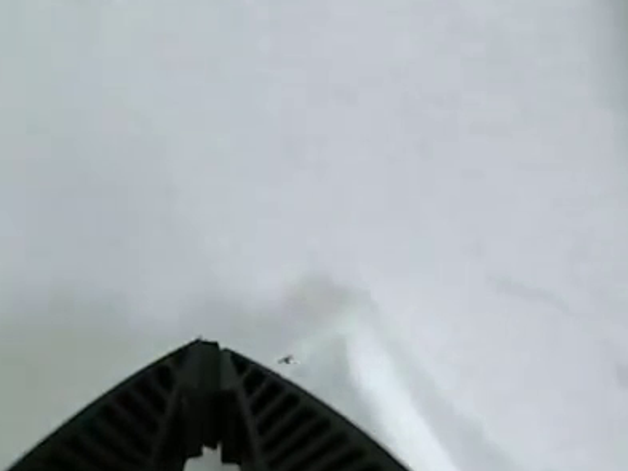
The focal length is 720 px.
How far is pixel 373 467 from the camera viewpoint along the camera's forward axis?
98 mm

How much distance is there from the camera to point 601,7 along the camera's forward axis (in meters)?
0.17

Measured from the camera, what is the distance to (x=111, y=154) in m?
0.17

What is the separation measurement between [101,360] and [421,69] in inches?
3.94

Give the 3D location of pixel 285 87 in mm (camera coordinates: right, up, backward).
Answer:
(-7, 35, -170)

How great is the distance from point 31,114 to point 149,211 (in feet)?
0.12

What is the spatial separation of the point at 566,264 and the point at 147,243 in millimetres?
95

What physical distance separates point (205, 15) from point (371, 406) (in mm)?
99

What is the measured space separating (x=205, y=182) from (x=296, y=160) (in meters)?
0.02

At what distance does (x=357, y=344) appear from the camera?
0.17 metres

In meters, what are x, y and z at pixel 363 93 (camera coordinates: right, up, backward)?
(0.011, 0.033, -0.170)

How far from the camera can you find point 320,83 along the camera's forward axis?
170 millimetres

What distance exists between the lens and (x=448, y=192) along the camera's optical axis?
0.17 m

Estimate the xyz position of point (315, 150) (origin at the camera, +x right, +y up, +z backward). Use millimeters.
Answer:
(0, 20, -169)

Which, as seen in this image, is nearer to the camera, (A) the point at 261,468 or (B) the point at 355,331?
(A) the point at 261,468

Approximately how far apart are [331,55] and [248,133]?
0.03 meters

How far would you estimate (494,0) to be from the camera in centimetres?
17.3

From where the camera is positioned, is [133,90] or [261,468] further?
[133,90]

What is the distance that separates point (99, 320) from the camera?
16.4 cm

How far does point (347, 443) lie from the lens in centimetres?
10.3
